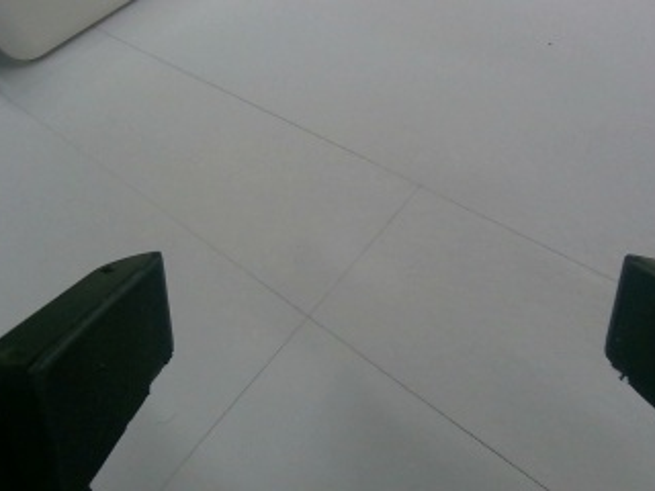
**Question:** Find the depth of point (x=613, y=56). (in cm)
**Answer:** approx. 26.5 centimetres

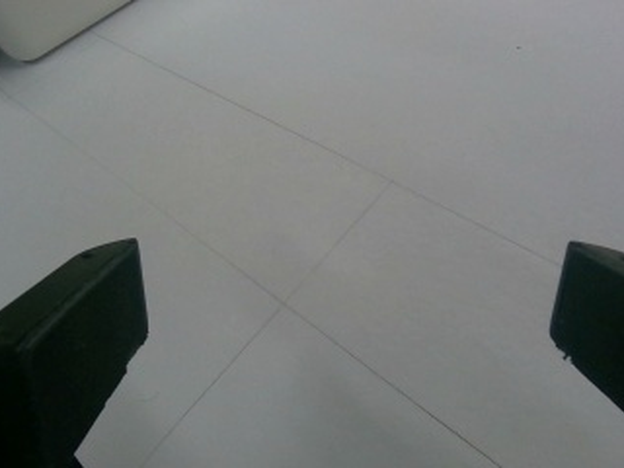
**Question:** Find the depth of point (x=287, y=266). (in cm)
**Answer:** approx. 22.0 centimetres

